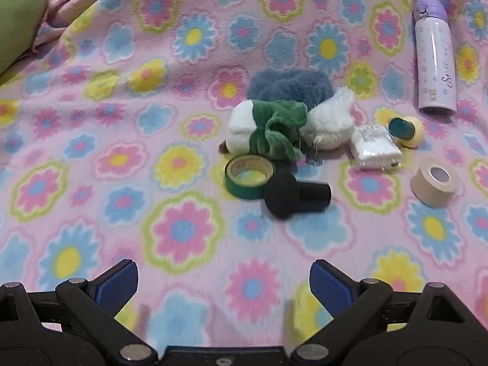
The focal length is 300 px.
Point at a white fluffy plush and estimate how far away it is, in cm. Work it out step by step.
Location: (329, 119)
Edge pixels: (319, 103), (348, 142)
Size in pixels = √((348 − 319)² + (142 − 103)²) = 49 px
True size ≈ 4.9 cm
Depth = focal length × true size ÷ size in pixels = 300 × 4.9 ÷ 49 = 30.0 cm
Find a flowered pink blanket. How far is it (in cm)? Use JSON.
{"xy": [82, 141], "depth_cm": 33.1}
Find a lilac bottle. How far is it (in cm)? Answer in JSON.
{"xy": [434, 56], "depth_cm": 32.4}
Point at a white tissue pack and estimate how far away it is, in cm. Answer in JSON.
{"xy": [376, 147], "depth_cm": 27.5}
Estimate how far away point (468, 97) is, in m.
0.330
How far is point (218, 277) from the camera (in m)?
0.214
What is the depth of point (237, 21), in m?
0.360
